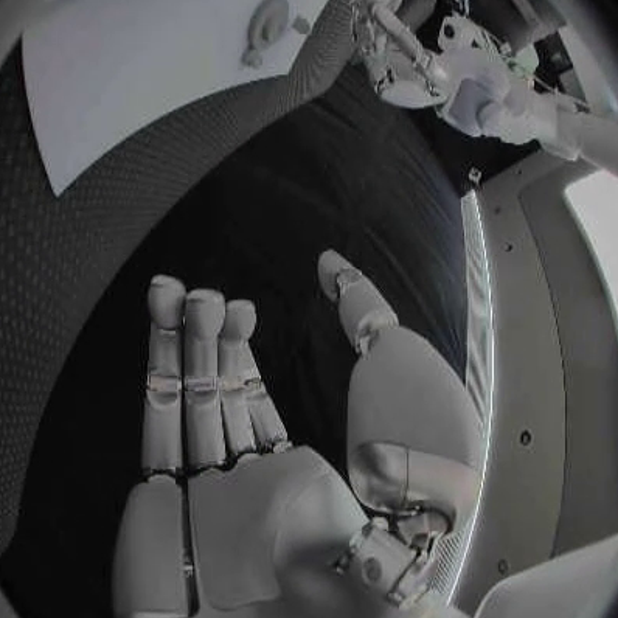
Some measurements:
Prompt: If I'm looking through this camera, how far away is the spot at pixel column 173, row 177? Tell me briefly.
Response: The depth of the spot at pixel column 173, row 177 is 8.9 in.

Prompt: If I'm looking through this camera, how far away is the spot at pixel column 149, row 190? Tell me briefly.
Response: The depth of the spot at pixel column 149, row 190 is 7.6 in.

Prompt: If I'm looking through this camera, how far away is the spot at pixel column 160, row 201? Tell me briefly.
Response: The depth of the spot at pixel column 160, row 201 is 9.0 in.

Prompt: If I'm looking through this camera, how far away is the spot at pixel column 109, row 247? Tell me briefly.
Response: The depth of the spot at pixel column 109, row 247 is 6.6 in.

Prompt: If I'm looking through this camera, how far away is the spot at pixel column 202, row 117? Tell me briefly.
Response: The depth of the spot at pixel column 202, row 117 is 7.9 in.

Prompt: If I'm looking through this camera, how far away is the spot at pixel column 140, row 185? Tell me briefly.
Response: The depth of the spot at pixel column 140, row 185 is 6.7 in.

